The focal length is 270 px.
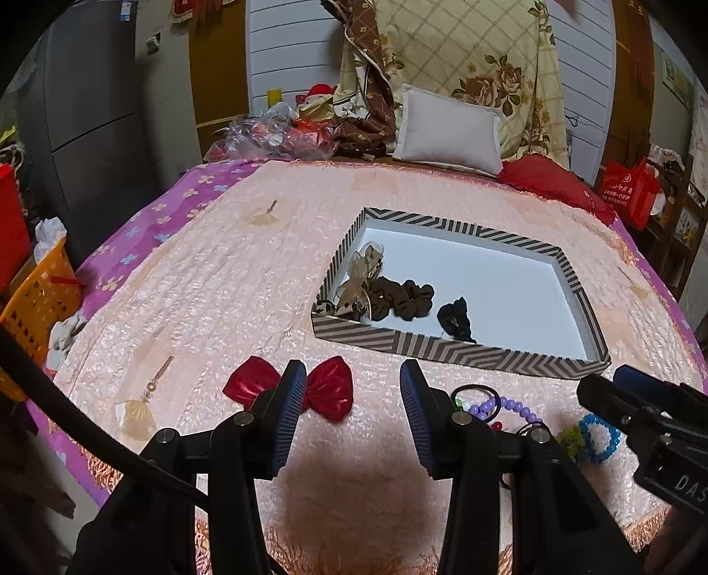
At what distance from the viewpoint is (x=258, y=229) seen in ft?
1.40

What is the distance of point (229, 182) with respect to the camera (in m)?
0.60

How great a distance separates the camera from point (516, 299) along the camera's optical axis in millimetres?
305

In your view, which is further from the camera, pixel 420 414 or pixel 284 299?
pixel 284 299

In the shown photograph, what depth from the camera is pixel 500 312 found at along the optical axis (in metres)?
0.29

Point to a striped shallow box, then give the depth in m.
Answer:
(460, 354), 0.228 m

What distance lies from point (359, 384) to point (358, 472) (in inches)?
3.13

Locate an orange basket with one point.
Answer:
(40, 305)

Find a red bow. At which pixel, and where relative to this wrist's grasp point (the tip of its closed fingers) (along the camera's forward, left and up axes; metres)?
(332,392), offset (0.082, 0.018, -0.043)

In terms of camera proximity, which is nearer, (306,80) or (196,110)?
(306,80)

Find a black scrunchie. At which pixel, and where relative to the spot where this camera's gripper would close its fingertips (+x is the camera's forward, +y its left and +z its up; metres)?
(456, 319), offset (0.120, -0.099, 0.013)

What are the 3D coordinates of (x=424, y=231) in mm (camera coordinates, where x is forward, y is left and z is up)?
(395, -106, 100)

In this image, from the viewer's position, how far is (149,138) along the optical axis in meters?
1.07

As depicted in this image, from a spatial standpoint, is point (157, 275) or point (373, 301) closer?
point (373, 301)

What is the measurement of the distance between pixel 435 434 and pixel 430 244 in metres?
0.35

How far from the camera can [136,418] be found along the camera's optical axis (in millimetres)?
182

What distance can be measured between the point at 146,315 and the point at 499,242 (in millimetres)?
515

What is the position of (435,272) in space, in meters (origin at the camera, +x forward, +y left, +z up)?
(0.339, -0.104, 0.031)

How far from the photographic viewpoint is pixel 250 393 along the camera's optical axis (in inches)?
8.06

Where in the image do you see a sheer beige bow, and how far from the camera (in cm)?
(361, 277), 28.7 cm

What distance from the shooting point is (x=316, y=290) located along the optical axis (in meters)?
0.32

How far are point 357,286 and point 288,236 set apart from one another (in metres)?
0.20
